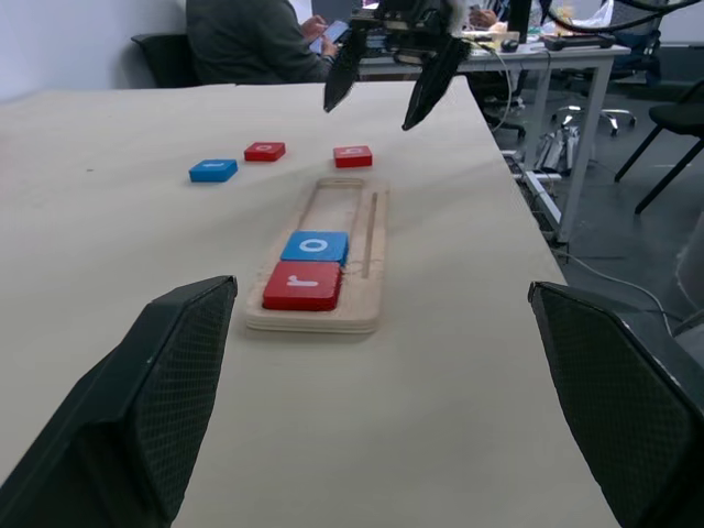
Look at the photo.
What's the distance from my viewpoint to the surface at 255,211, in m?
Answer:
0.30 m
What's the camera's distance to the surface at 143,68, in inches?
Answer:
37 in
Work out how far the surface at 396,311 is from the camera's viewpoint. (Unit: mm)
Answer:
198 mm
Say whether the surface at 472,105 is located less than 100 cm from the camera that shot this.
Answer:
Yes
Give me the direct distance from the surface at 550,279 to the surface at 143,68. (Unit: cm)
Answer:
103 cm
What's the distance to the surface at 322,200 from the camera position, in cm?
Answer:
30 cm
